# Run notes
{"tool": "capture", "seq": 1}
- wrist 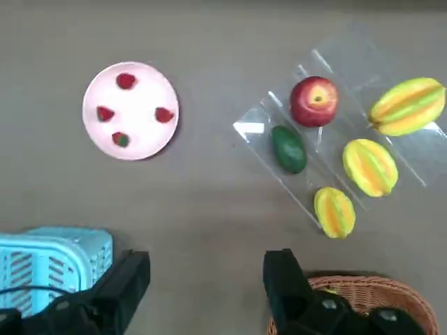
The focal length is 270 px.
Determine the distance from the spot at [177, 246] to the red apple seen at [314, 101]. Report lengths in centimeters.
About 41.6 centimeters.
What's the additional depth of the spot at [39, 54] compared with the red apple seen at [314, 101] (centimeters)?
About 15.3 centimeters.
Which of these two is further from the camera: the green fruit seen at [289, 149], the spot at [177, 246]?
The spot at [177, 246].
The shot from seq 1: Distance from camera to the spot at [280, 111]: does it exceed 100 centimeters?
No.
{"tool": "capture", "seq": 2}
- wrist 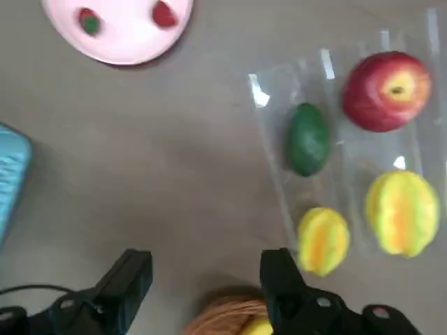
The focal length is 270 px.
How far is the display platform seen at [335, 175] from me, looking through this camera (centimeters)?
About 44.2 centimeters.
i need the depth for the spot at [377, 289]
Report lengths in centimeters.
About 49.5 centimeters.
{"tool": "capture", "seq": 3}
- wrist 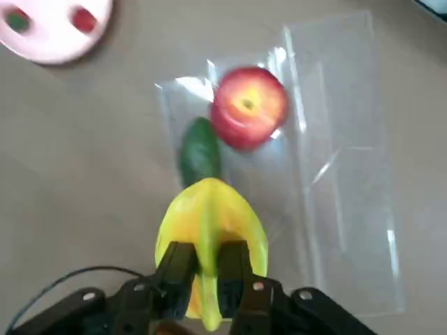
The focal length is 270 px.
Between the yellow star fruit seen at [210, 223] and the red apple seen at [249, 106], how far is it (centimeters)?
About 13.1 centimeters.
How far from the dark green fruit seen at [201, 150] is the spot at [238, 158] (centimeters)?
About 9.4 centimeters.
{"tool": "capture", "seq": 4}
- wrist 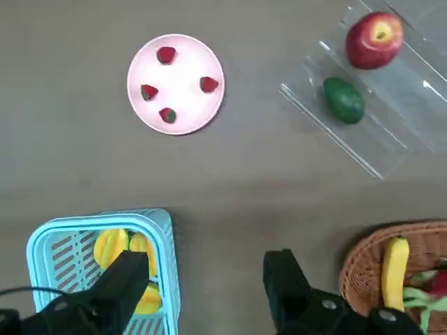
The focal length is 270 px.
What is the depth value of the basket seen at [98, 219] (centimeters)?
About 42.8 centimeters.
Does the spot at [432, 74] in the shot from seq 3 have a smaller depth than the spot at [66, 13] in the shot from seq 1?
Yes.
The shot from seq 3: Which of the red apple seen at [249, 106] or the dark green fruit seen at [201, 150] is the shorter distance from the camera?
The red apple.
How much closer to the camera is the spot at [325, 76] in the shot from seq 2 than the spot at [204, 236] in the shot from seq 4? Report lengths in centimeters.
20.8 centimeters.
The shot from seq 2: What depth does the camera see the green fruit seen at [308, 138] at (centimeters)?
About 34.4 centimeters.
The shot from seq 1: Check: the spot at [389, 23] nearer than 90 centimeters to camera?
Yes.
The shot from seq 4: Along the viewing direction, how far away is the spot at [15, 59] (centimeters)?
About 57.6 centimeters.
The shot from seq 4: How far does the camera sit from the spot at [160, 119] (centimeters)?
About 56.8 centimeters.
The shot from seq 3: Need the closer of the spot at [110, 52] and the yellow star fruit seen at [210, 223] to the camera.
The yellow star fruit seen at [210, 223].
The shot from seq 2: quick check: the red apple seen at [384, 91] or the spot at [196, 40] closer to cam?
The red apple seen at [384, 91].
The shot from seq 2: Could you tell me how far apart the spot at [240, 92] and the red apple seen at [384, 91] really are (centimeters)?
About 20.6 centimeters.
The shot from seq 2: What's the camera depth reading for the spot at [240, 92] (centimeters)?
About 41.1 centimeters.
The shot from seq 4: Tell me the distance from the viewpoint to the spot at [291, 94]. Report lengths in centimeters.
About 56.1 centimeters.
